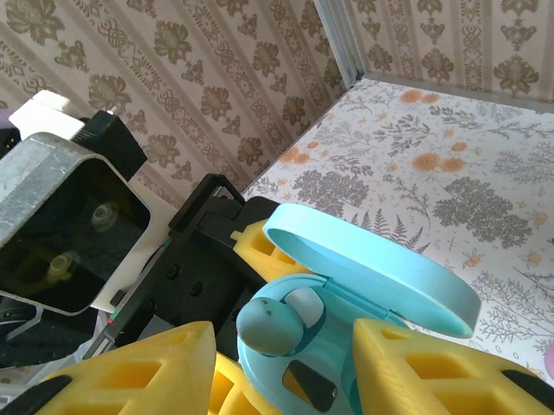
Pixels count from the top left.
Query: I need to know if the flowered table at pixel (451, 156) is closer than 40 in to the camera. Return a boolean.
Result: True
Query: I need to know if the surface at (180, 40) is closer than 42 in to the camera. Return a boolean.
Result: True
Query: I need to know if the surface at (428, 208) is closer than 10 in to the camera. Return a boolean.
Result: False
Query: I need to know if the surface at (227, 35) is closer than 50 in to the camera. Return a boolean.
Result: True
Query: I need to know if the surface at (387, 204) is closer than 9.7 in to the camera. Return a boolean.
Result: False
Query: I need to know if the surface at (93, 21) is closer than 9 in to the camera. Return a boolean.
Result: False
